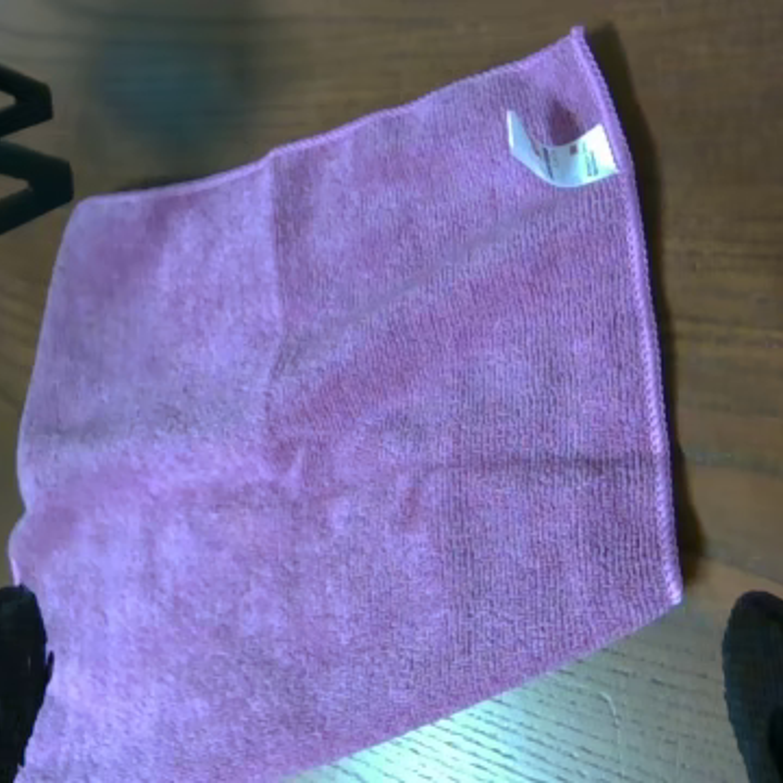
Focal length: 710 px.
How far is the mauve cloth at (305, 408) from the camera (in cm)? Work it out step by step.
Actual span ≈ 22.5 cm
Endpoints: (225, 175), (415, 724)
Apparent span = sqrt((415 - 225)^2 + (724 - 175)^2) = 581 px
Depth = focal length * actual span / apparent span = 710 * 22.5 / 581 = 27.5 cm
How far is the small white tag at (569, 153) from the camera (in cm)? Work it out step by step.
Actual span ≈ 3.5 cm
Endpoints: (509, 145), (615, 160)
Apparent span = sqrt((615 - 509)^2 + (160 - 145)^2) = 107 px
Depth = focal length * actual span / apparent span = 710 * 3.5 / 107 = 23.2 cm
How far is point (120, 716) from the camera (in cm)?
30.3
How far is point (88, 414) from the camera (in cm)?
31.7
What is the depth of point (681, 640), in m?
0.201
